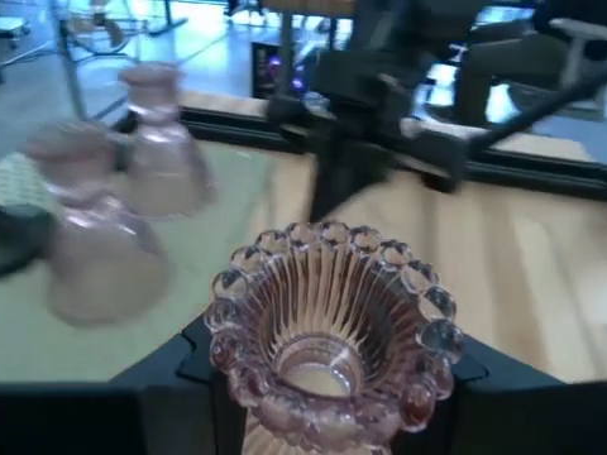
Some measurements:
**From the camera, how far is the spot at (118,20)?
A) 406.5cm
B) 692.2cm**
A

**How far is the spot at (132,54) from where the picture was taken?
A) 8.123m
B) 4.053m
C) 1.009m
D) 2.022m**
B

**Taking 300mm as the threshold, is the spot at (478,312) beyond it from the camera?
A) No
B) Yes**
B

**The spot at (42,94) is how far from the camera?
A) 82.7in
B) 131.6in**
B

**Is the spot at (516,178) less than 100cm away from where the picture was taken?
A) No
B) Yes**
B

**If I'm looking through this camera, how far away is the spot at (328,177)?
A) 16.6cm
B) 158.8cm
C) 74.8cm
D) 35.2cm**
D

